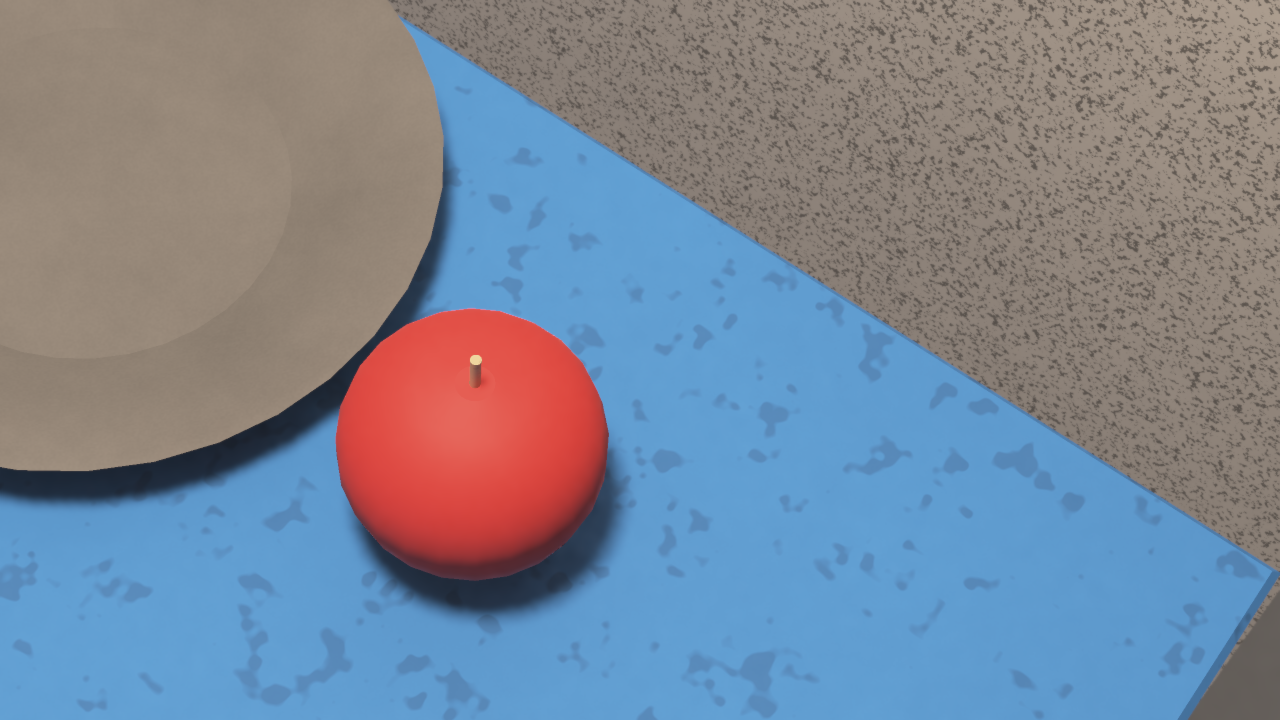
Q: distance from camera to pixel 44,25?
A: 63.8 centimeters
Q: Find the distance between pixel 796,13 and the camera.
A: 85.0 centimeters
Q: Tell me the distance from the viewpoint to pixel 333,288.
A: 59.7 centimeters
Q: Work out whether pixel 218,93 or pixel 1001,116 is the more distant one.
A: Pixel 1001,116
